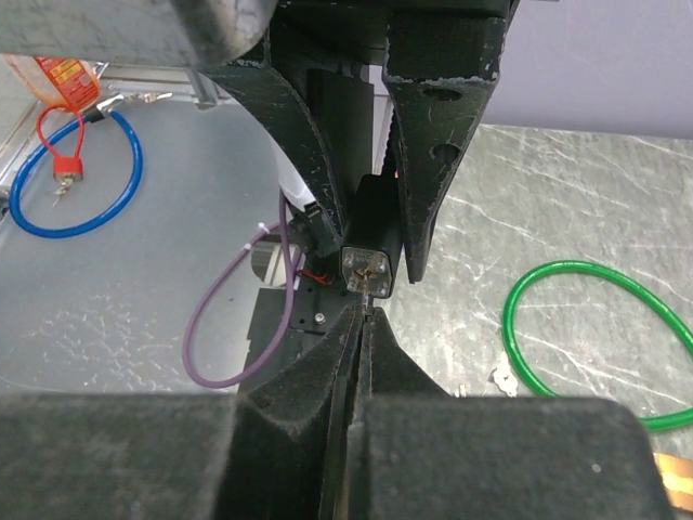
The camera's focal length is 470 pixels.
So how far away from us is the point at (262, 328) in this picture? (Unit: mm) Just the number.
540

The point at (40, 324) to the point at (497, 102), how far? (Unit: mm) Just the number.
664

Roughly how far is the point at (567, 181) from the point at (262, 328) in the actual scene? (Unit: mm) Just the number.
442

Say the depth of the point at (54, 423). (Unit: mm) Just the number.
34

